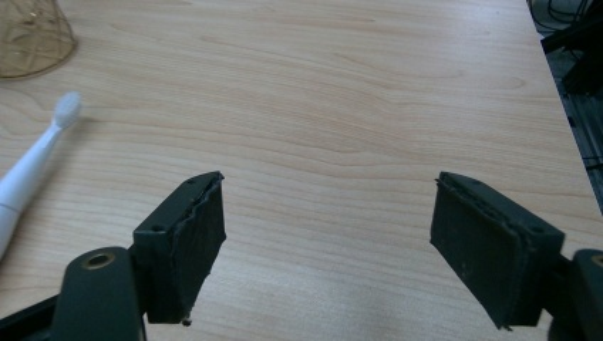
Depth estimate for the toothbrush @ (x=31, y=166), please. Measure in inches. 6.8 inches
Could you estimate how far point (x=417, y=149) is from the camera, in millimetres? 187 millimetres
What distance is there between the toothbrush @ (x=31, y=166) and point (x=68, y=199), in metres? 0.027 metres
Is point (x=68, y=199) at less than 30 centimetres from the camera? Yes
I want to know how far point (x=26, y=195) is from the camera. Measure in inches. 6.5 inches
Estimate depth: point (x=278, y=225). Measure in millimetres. 161 millimetres
